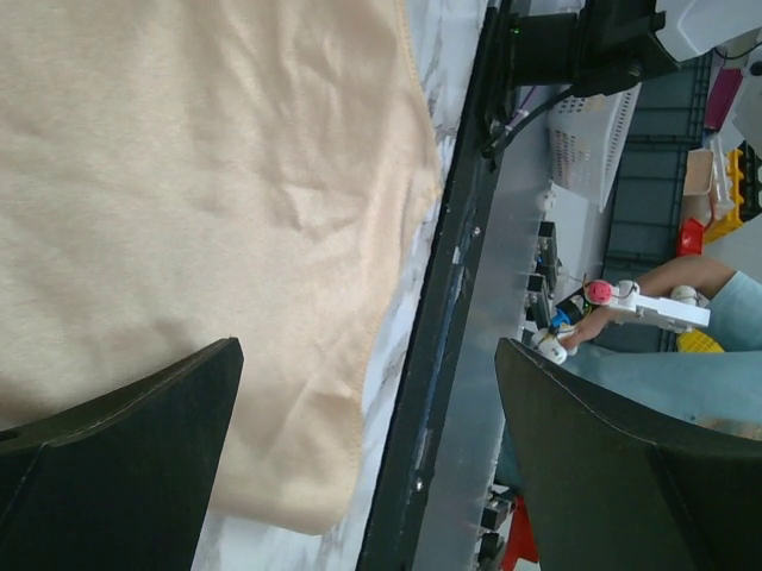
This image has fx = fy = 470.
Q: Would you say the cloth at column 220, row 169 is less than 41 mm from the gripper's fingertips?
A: no
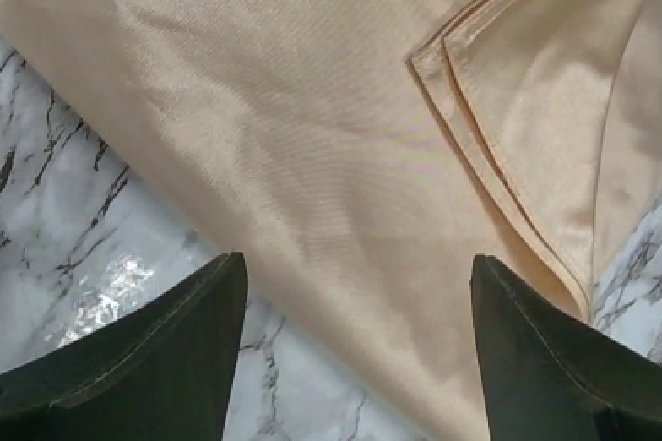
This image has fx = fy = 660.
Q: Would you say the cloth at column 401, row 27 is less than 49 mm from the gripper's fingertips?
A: no
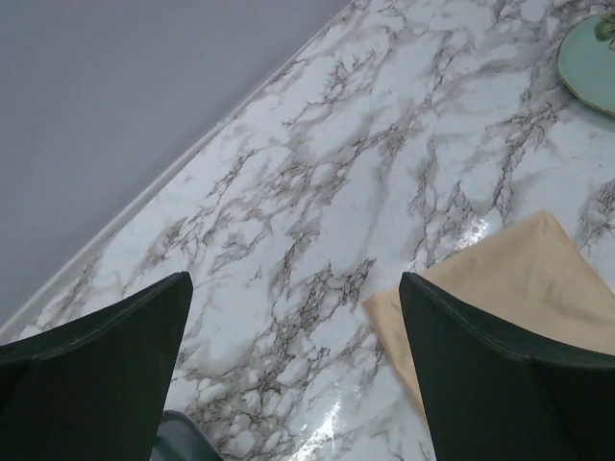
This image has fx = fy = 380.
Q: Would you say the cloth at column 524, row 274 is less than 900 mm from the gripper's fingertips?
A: yes
